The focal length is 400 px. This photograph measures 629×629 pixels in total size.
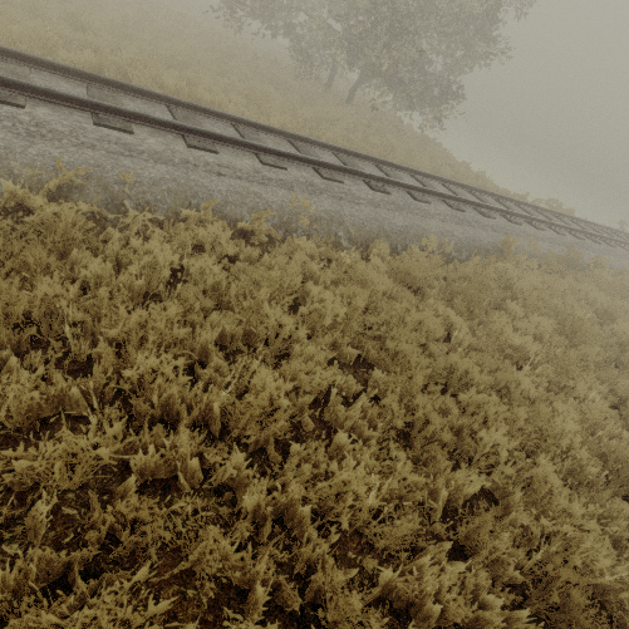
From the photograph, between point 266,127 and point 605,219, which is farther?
point 605,219

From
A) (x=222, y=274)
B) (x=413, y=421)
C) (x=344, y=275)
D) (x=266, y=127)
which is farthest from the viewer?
(x=266, y=127)

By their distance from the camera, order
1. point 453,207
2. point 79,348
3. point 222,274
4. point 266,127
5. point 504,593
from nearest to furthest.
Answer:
point 504,593 → point 79,348 → point 222,274 → point 266,127 → point 453,207

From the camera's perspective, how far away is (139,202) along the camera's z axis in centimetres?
554

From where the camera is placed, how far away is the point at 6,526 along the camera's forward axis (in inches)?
102

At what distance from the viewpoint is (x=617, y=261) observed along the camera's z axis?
15004 millimetres

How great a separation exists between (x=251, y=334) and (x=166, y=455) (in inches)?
73.0

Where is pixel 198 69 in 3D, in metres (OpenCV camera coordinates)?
(-3.85, -8.19, 13.47)

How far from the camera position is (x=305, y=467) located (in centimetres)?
322

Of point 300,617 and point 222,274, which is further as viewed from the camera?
point 222,274

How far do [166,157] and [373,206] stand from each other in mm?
4315

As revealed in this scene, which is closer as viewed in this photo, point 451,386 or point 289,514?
point 289,514

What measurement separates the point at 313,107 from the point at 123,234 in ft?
45.7

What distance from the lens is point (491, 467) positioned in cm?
464

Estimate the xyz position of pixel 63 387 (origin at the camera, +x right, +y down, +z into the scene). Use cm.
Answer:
(-194, 56, 315)

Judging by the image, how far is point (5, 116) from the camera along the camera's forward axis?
539cm

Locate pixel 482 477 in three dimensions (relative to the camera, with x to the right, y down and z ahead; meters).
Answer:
(1.64, 1.59, 3.89)

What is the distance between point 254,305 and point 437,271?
422 cm

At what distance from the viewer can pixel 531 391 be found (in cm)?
543

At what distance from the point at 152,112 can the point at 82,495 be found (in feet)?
23.3

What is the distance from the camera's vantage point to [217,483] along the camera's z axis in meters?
3.28

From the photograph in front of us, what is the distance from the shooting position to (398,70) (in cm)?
1719
